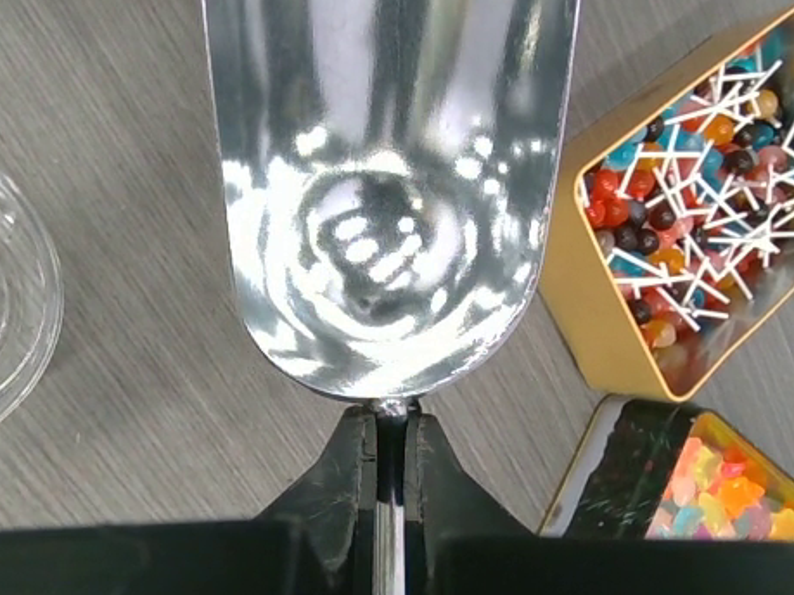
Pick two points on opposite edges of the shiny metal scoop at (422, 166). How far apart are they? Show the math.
Actual size ~ 6.1 cm
Opposite edges: (222, 166), (556, 166)
Apparent size = 556 - 222 = 334 px
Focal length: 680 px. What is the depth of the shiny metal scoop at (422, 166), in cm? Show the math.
Depth = focal length * actual size / apparent size = 680 * 6.1 / 334 = 12.4 cm
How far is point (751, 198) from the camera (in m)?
0.349
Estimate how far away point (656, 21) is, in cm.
34.5
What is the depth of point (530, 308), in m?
0.314
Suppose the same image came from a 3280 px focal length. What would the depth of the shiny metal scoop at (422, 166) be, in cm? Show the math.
Depth = focal length * actual size / apparent size = 3280 * 6.1 / 334 = 59.9 cm
